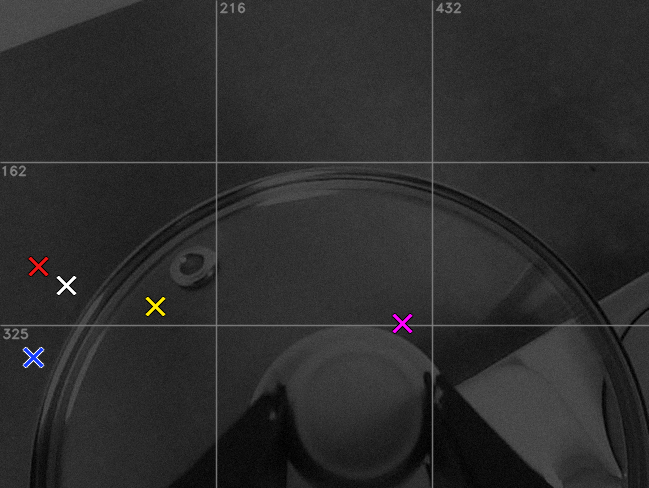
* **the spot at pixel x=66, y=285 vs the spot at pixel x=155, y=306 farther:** the spot at pixel x=66, y=285
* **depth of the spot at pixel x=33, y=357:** 36.8 cm
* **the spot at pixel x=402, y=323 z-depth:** 36.7 cm
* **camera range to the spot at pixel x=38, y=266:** 39.1 cm
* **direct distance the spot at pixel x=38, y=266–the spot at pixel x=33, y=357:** 5.9 cm
